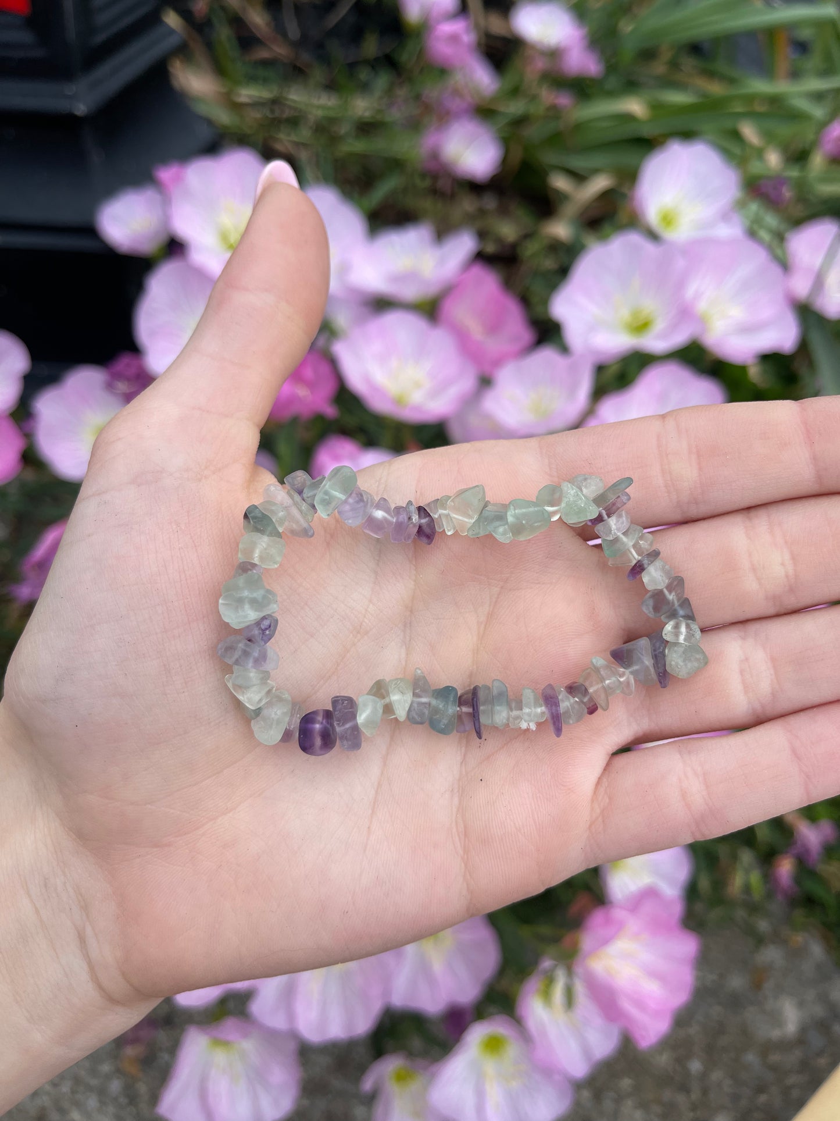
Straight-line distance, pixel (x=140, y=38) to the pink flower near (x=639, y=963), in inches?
roughly 15.2 in
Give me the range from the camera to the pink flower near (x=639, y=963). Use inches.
roughly 16.8 in
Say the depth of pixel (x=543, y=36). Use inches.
roughly 22.1 in
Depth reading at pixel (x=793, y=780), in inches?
roughly 16.5 in
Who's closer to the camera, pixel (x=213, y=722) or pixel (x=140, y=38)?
pixel (x=213, y=722)
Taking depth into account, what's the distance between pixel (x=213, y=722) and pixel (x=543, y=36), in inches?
roughly 12.2 in
